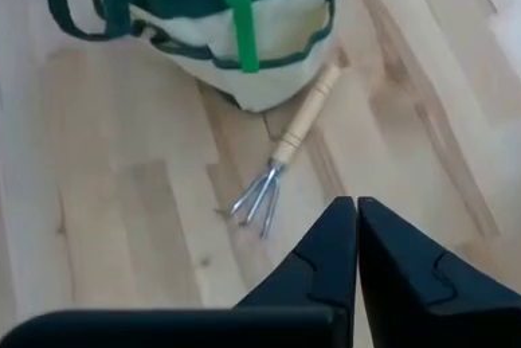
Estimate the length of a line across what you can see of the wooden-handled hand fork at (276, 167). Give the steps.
True span ~ 14.8 cm
Endpoints: (248, 224), (327, 65)
Apparent span = sqrt((327 - 248)**2 + (224 - 65)**2) = 178 px
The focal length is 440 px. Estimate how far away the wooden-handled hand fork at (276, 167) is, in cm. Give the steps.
Distance from the camera = focal length * true span / apparent span = 440 * 14.8 / 178 = 36.6 cm
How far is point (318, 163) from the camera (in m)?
0.357
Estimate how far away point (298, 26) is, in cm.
26.0
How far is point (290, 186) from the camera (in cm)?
35.2
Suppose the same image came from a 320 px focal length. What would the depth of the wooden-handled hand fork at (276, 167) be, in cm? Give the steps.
Distance from the camera = focal length * true span / apparent span = 320 * 14.8 / 178 = 26.6 cm
